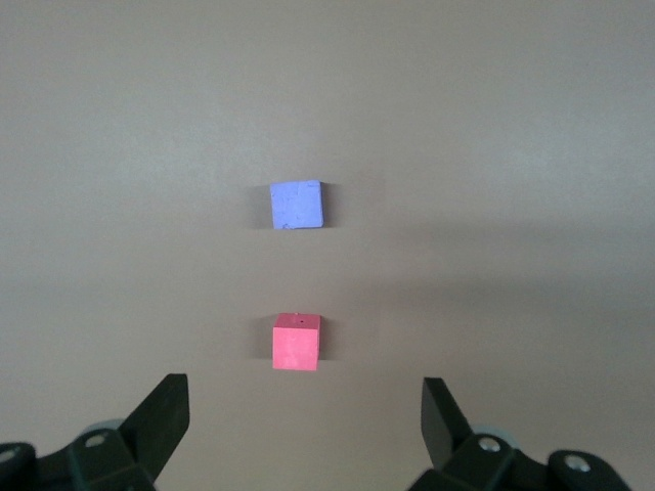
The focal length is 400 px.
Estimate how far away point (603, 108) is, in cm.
53.1
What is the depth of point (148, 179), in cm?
55.7
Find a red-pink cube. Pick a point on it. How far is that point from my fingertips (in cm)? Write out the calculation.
Where the fingertips would meet: at (305, 399), depth: about 16.4 cm
Red-pink cube: at (295, 342), depth: about 53.0 cm
Ahead = object depth - fingertip depth = 53.0 - 16.4 = 36.6 cm
Right of the fingertips: about -3.7 cm
Down from the fingertips: about 6.1 cm
Total distance = sqrt(ahead^2 + right^2 + down^2) = sqrt(36.6^2 + (-3.7)^2 + 6.1^2) = 37.3 cm
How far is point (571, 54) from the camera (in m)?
0.522
